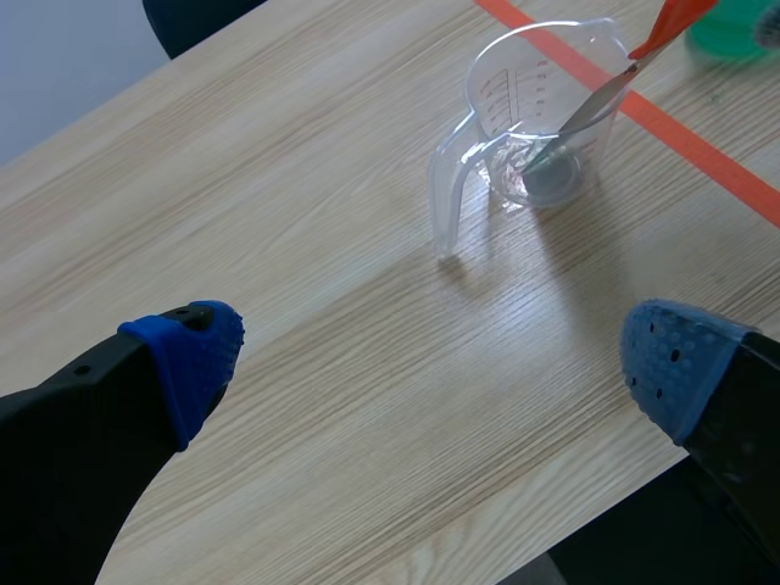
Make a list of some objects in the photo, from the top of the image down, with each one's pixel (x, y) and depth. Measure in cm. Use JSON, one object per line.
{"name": "green plastic object", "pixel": [725, 32], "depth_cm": 32.9}
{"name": "clear plastic measuring cup", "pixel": [518, 98], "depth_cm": 32.9}

